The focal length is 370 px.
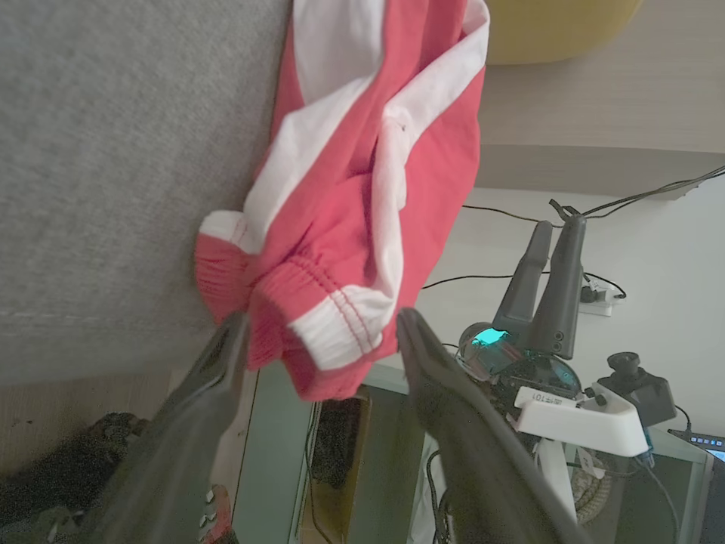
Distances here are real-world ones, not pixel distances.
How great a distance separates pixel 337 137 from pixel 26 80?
0.268ft

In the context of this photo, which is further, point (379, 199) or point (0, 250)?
point (379, 199)

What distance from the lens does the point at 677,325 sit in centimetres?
91.7

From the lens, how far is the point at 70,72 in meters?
0.07

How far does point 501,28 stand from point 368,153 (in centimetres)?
72.7

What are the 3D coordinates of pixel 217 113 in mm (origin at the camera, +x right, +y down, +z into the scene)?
(-47, -52, 118)

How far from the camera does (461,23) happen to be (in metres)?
0.20

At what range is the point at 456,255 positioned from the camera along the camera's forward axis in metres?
1.05

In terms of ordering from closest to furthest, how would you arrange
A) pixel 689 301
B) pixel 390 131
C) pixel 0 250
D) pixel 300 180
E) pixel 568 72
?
pixel 0 250, pixel 300 180, pixel 390 131, pixel 568 72, pixel 689 301

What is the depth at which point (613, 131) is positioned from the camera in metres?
0.77

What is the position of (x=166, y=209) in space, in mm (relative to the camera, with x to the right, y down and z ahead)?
(-62, -20, 112)

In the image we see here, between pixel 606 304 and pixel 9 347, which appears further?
pixel 606 304

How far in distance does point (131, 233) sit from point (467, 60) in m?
0.18

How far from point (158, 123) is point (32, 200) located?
0.04 meters

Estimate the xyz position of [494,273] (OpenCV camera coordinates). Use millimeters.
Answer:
(345, 4, 1021)

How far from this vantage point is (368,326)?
122mm

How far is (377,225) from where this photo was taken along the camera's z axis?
13.6 centimetres

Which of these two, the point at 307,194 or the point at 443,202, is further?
the point at 443,202

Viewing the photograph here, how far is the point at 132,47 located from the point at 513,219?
106.0 centimetres

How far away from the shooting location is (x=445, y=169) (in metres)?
0.21

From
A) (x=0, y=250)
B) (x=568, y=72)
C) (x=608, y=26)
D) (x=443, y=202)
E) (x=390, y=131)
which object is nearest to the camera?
(x=0, y=250)

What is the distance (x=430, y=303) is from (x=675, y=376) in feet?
1.89

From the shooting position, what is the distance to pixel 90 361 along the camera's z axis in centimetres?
11.6
